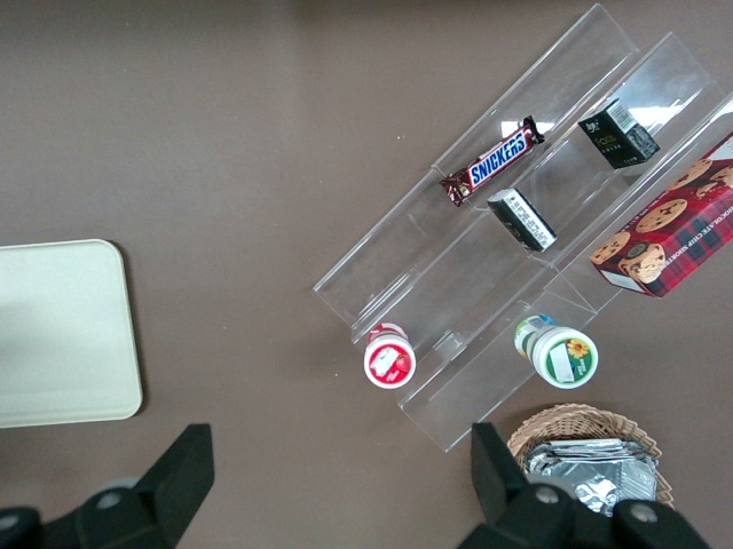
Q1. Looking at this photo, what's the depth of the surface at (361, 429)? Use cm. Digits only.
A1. 64.6

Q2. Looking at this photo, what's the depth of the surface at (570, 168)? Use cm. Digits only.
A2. 59.9

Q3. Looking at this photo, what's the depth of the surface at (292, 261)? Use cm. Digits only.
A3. 62.4

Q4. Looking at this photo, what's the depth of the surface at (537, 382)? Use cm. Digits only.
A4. 63.8

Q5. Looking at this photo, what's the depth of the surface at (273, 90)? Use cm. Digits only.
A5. 59.9

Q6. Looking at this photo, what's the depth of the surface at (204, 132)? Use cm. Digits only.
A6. 60.6

